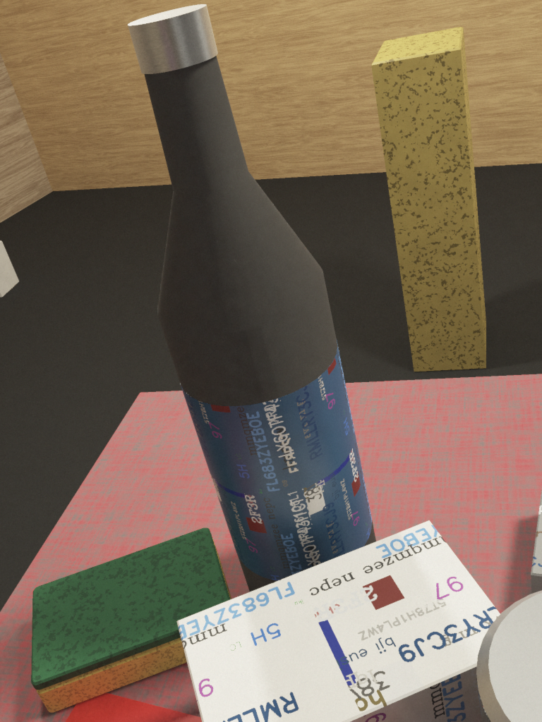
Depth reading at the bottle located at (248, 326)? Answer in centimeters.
30.2
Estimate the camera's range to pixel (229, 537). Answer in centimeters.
47.1
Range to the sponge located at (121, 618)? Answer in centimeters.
39.9
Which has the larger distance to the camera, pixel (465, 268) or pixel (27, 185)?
pixel (27, 185)
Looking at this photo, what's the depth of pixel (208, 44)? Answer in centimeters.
27.5
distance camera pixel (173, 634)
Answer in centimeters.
38.4
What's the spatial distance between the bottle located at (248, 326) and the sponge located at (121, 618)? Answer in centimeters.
19.4
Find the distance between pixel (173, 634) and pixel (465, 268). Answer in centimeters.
161.3
